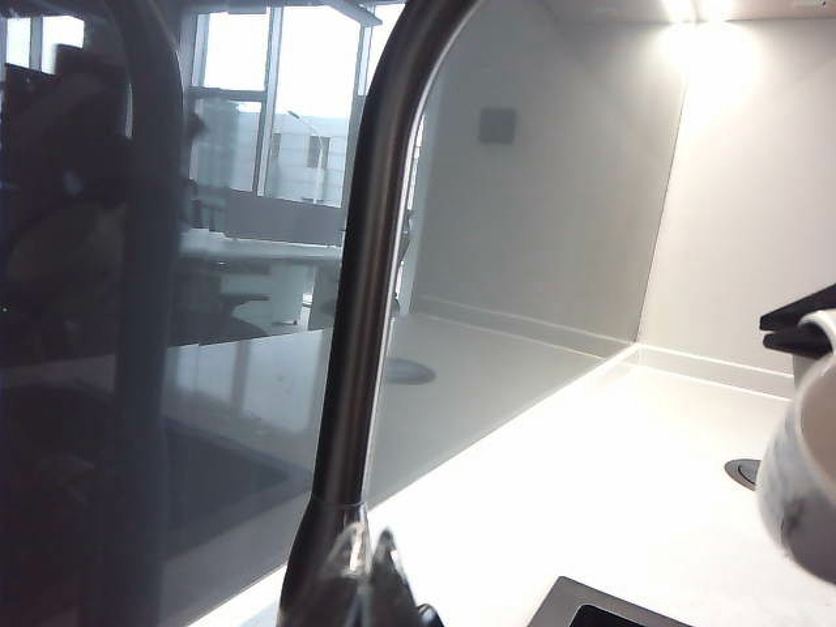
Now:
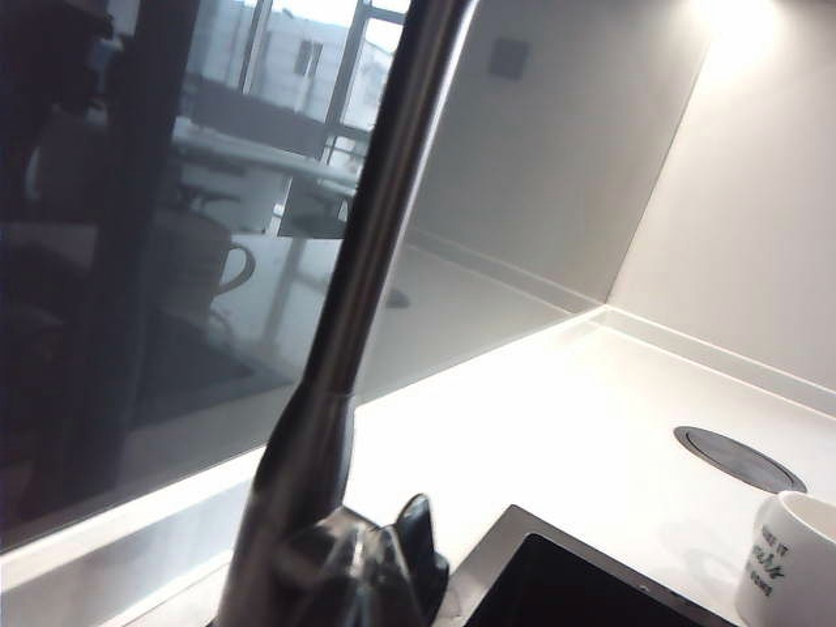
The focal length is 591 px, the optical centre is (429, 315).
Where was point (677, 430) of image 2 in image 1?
[728, 465]
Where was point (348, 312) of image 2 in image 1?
[343, 424]
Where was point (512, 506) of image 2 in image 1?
[561, 578]
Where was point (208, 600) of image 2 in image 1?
out of view
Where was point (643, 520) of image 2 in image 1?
[702, 570]
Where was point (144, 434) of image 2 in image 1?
[177, 566]
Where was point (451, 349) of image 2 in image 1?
[478, 420]
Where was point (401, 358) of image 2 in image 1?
[427, 440]
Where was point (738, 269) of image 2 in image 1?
[762, 287]
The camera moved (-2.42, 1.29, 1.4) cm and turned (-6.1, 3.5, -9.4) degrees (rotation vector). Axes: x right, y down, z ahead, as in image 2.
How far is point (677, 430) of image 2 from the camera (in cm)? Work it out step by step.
Match in image 1: (728, 465)
Lens distortion: small
Corrected for the turn = (728, 465) rotated by (6.1, -3.5, 9.4) degrees = (656, 438)
Parallax in x = 656 - 677 = -21 px
Pixels from centre = 656 - 429 = 227 px
Depth = (focal length * move right - pixels from centre * move ahead) / parallax = (591 * (-2.42) - 227 * 1.4) / (-21) = (-1430.22 - 317.8) / (-21) = -1748.02 / (-21) = 83.2 cm
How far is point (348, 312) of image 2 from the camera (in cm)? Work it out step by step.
Match in image 1: (343, 424)
Lens distortion: small
Corrected for the turn = (343, 424) rotated by (6.1, -3.5, 9.4) degrees = (296, 343)
Parallax in x = 296 - 348 = -52 px
Pixels from centre = 296 - 429 = -133 px
Depth = (focal length * move right - pixels from centre * move ahead) / parallax = (591 * (-2.42) - (-133) * 1.4) / (-52) = (-1430.22 - (-186.2)) / (-52) = -1244.02 / (-52) = 23.9 cm
